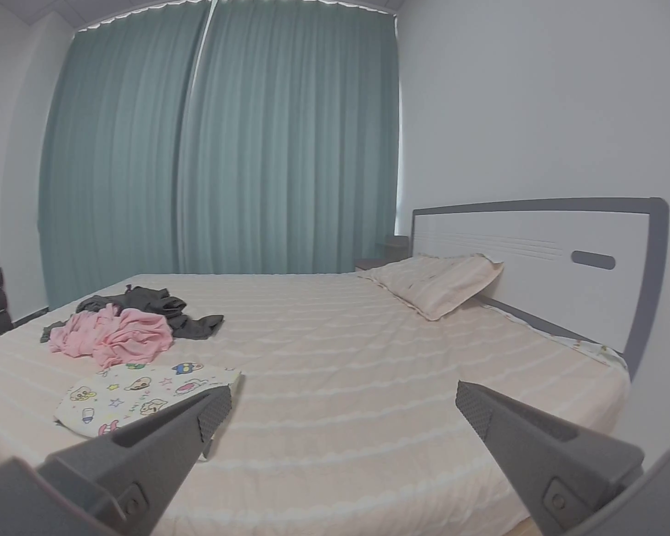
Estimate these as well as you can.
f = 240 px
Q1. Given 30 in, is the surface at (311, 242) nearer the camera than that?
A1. no

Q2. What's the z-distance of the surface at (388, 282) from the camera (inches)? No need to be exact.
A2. 46 in

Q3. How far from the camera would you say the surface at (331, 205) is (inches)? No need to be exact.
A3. 73 in

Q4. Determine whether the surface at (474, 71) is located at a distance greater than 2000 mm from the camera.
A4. no

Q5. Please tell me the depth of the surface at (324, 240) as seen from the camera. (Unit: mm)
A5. 1894 mm

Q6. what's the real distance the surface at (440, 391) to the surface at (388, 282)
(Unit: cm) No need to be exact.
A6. 78 cm

